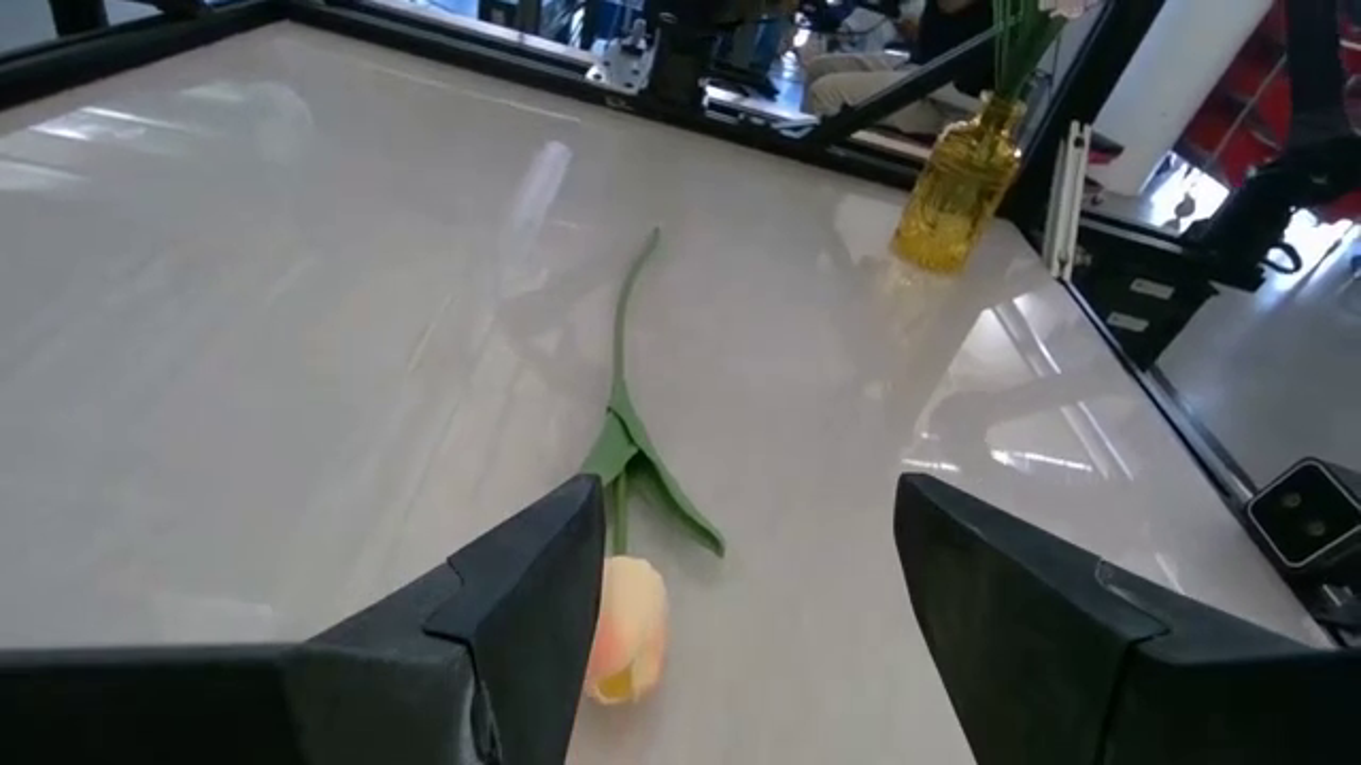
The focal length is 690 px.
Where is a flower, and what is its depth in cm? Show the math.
Location: (630, 623)
Opposite edges: (619, 702), (642, 559)
Size in the image = sqrt((642 - 619)^2 + (702 - 559)^2) = 145 px
True size: about 4.3 cm
Depth = focal length * true size / size in the image = 690 * 4.3 / 145 = 20.5 cm
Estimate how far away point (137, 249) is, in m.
0.329
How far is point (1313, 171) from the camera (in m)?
0.642
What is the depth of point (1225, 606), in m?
0.332
